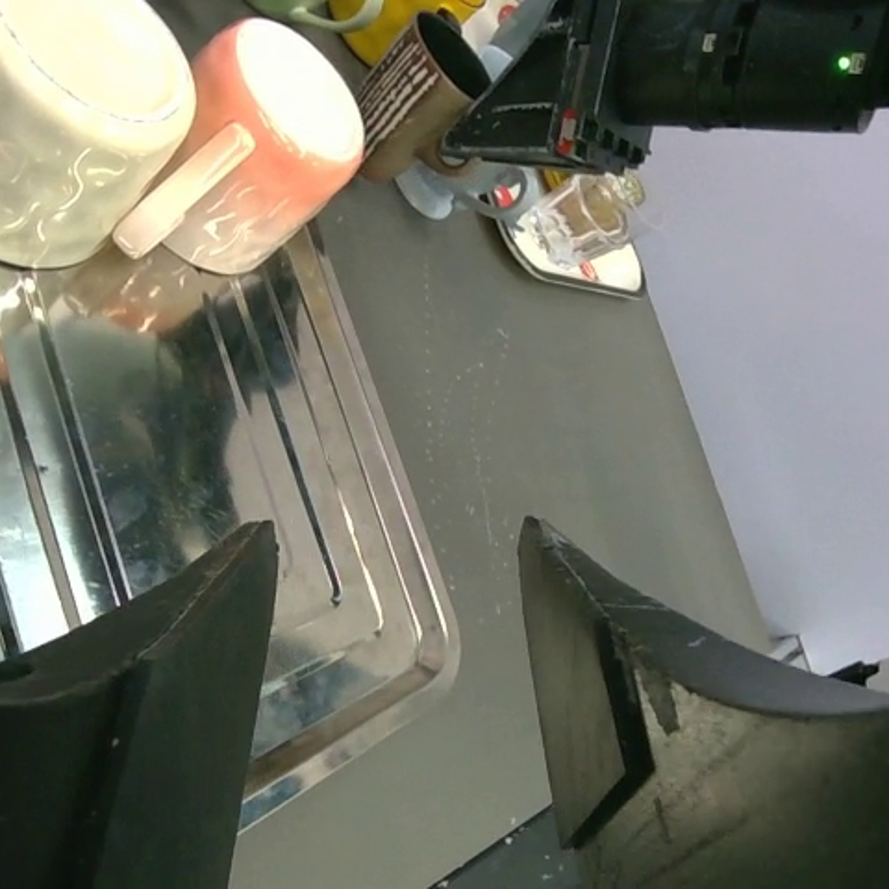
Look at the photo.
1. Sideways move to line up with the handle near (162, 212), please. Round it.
It's 10 centimeters left.
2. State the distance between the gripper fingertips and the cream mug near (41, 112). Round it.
Distance is 19 centimeters.
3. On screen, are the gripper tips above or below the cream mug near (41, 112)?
The gripper tips appear below the cream mug near (41, 112) in the frame.
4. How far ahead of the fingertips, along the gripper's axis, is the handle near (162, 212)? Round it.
Estimated 18 centimeters.
